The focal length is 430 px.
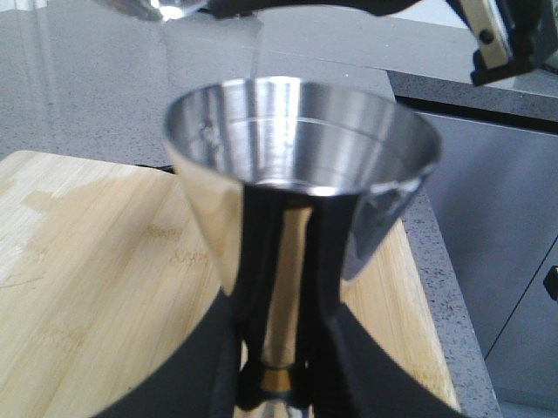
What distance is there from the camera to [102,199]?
0.892 ft

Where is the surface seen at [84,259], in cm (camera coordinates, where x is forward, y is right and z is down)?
(22.6, -10.2, 3.6)

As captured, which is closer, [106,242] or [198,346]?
[198,346]

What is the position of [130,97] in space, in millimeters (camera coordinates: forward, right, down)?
(467, -161, -101)

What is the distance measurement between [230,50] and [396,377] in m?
0.670

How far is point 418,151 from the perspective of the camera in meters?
0.117

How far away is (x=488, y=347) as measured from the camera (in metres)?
1.007

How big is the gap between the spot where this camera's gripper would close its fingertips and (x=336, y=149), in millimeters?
51

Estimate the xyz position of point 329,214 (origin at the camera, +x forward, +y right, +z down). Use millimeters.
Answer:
(69, 8, 4)

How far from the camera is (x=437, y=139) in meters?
0.125

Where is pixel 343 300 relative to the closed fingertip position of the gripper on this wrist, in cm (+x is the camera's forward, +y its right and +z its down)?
(10.6, 3.4, 2.3)

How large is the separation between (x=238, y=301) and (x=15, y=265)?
18.3 centimetres

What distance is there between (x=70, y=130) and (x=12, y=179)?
118 millimetres

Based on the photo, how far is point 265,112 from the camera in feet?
0.428

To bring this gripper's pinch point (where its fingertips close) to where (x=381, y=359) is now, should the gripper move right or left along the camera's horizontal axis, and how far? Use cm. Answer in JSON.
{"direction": "right", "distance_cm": 1.8}

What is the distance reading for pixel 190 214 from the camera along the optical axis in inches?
10.64

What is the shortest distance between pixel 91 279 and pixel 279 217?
17.9 centimetres

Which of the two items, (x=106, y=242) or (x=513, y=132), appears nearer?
(x=106, y=242)

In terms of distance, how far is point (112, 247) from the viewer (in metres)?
0.236

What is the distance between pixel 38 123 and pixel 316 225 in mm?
395

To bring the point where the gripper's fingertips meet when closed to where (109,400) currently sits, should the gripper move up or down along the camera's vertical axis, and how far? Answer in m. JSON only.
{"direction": "down", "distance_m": 0.046}

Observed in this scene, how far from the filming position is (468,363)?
0.225 m

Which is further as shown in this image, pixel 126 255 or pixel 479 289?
pixel 479 289

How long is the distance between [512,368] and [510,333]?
0.121m

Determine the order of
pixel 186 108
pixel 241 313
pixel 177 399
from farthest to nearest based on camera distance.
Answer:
pixel 186 108 → pixel 241 313 → pixel 177 399

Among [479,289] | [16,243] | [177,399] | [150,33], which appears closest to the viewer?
[177,399]

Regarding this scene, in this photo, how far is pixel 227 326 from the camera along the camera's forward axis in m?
0.084
